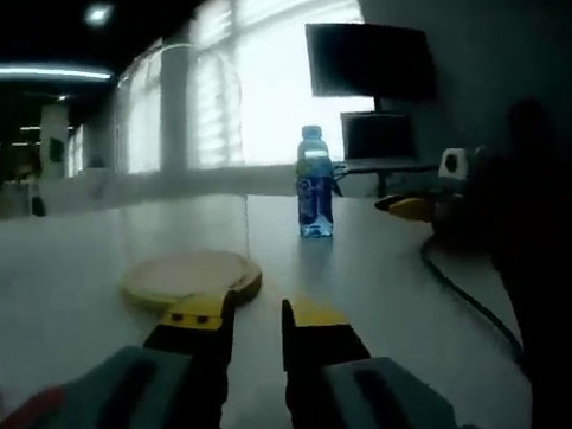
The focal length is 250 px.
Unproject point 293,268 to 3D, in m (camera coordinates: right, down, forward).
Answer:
(0.010, 0.074, 0.339)

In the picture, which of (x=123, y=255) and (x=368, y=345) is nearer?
(x=368, y=345)

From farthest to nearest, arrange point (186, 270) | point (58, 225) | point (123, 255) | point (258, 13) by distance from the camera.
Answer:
1. point (258, 13)
2. point (58, 225)
3. point (123, 255)
4. point (186, 270)

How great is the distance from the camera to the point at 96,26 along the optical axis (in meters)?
1.731

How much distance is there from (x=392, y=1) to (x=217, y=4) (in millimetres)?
1811

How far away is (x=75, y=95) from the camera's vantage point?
3.044m

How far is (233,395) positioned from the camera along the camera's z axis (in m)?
0.127

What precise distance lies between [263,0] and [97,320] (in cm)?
238.0

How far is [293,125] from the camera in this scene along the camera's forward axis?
5.427 ft

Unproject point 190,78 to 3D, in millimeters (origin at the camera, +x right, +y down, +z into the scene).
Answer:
(-96, -137, 213)

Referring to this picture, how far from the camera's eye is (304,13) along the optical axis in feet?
4.637

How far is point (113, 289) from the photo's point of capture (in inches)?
9.59

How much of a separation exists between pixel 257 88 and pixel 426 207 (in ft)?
5.920

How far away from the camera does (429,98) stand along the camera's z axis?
987 millimetres

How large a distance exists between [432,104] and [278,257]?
1.272m

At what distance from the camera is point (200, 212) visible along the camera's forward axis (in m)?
0.247

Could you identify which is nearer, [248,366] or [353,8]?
[248,366]

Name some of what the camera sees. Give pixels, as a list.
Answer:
- cable [463,293]
